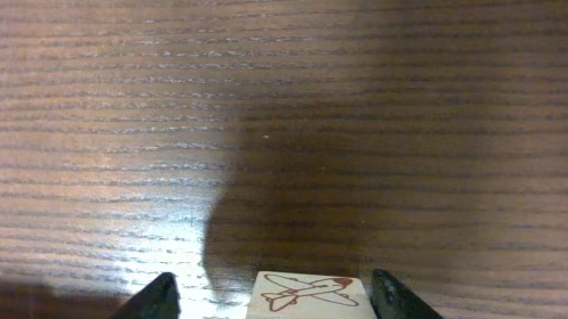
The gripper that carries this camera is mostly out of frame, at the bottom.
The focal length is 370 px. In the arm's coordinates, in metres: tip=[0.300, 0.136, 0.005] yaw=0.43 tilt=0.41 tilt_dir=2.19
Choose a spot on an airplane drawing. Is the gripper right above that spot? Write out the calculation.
Airplane drawing: at (322, 289)
Where the gripper would land: (266, 303)
Offset right in the image ≈ 0.014 m
Offset up in the image ≈ 0.002 m
Image right, in the arm's axes = (cos(yaw), sin(yaw)) = (cos(0.43), sin(0.43)) = (0.909, 0.417)
Image up, in the arm's axes = (-sin(yaw), cos(yaw)) = (-0.417, 0.909)
Move = offset right * image right + offset up * image up = 0.014 * (0.909, 0.417) + 0.002 * (-0.417, 0.909) = (0.012, 0.008) m
Target = tip + move = (0.300, 0.136) + (0.012, 0.008) = (0.312, 0.144) m
Length of the move = sqrt(0.012^2 + 0.008^2) = 0.014 m
Lined up (within 0.02 m)? 0.014 < 0.02, so yes
